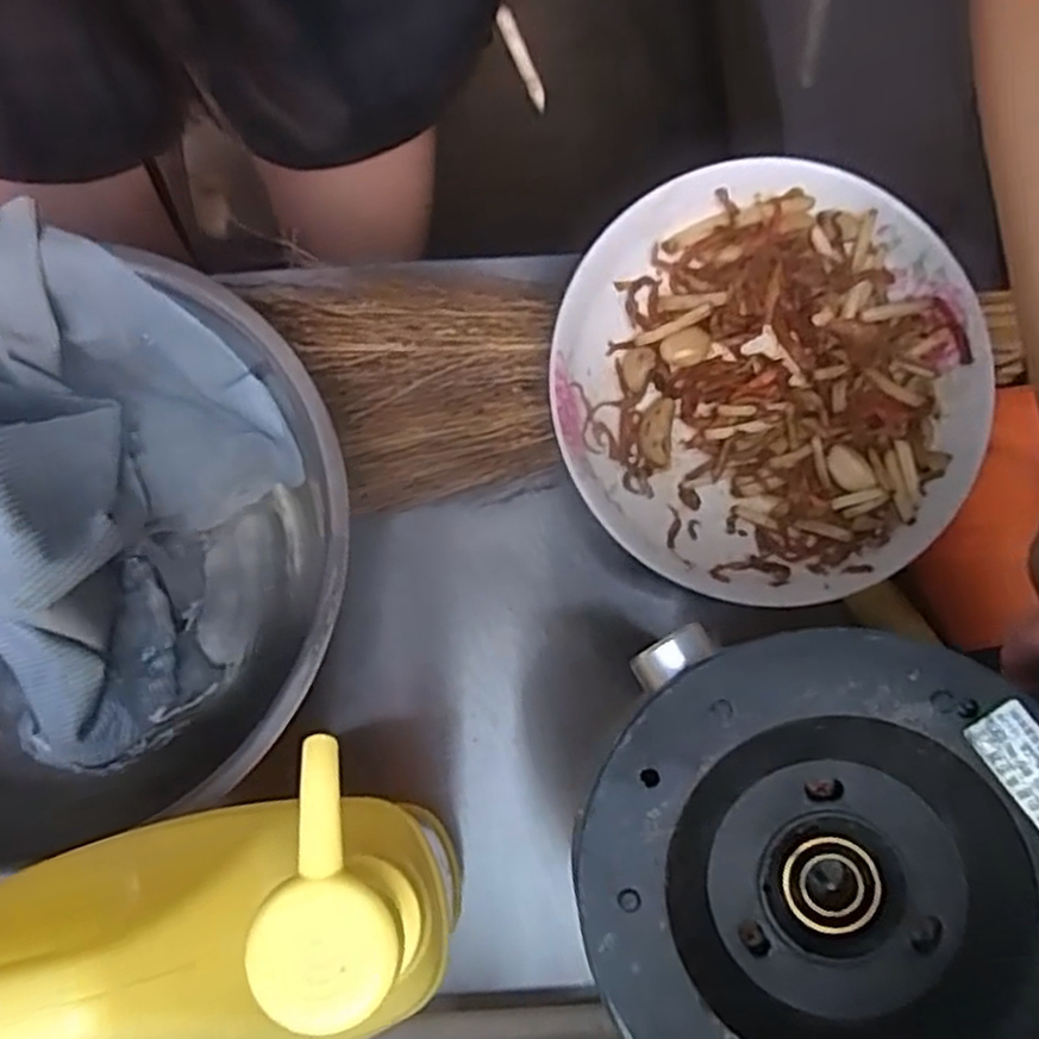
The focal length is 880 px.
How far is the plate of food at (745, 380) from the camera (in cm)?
38.6
